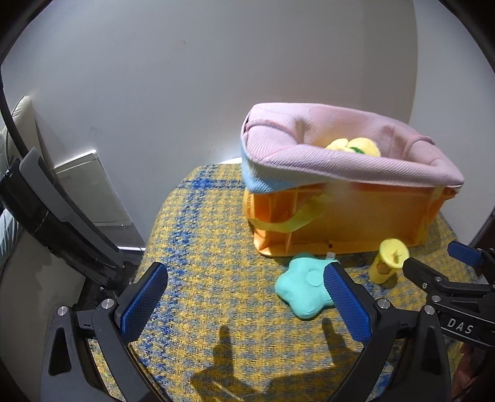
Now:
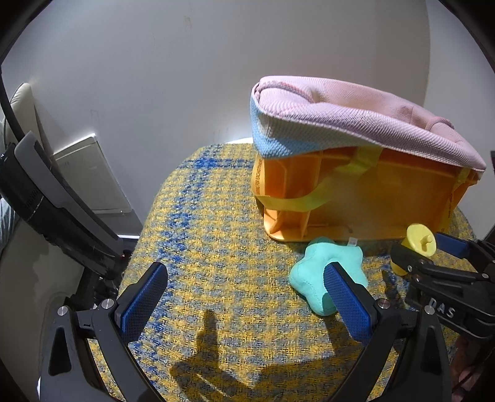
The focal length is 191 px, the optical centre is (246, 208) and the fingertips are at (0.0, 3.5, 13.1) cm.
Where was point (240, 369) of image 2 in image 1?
[236, 364]
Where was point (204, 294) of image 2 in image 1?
[204, 301]
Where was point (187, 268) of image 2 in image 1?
[189, 280]
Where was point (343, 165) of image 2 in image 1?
[317, 195]
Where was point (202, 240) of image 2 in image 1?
[201, 256]
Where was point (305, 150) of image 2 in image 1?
[284, 187]
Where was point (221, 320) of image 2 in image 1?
[219, 323]
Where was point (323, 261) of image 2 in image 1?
[304, 273]
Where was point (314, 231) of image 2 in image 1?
[297, 247]
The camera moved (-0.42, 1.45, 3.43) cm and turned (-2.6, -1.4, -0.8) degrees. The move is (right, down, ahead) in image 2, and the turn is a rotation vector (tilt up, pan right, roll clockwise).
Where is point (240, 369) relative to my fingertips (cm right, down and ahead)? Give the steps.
Match in image 1: (236, 364)
Lens distortion: too large to triangulate
Depth: about 11.2 cm
Right of the camera: about -0.4 cm
Down from the camera: about 13.0 cm
From the fingertips = (right, down, depth) - fingertips = (-0.4, 13.0, 11.2) - (0.0, 3.5, 13.1) = (-0.4, 9.5, -1.9) cm
If I closed now, would that point be between the fingertips? no
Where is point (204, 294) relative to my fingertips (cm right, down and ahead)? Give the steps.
Match in image 1: (204, 301)
Lens distortion: too large to triangulate
Depth: about 16.3 cm
Right of the camera: about -3.9 cm
Down from the camera: about 8.1 cm
From the fingertips = (right, down, depth) - fingertips = (-3.9, 8.1, 16.3) - (0.0, 3.5, 13.1) = (-3.9, 4.6, 3.2) cm
If I closed now, would that point be between the fingertips? no
